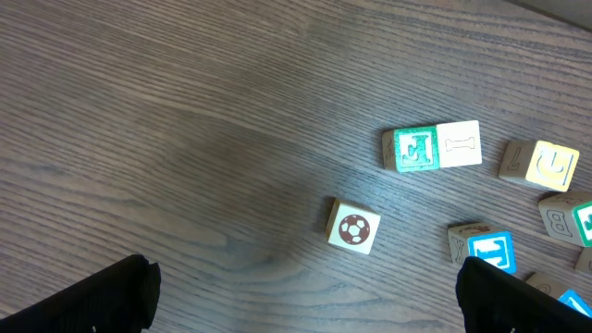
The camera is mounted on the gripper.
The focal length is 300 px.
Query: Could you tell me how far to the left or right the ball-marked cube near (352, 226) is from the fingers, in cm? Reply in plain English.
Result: To be in line with the ball-marked cube near (352, 226), the fingertips should slide 4.0 centimetres right.
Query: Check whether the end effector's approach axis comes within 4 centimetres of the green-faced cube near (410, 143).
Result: no
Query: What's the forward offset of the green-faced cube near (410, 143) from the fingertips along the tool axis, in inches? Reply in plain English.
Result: The forward distance from the fingertips along the gripper's axis to the green-faced cube near (410, 143) is 4.9 inches.
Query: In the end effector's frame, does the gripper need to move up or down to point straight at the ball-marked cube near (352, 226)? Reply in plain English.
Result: To aim directly at the ball-marked cube near (352, 226), the end effector must shift, in its own frame, down.
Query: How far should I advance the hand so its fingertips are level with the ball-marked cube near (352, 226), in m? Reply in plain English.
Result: Only counting the approach direction, the ball-marked cube near (352, 226) is forward of the fingertip plane by 0.101 metres.
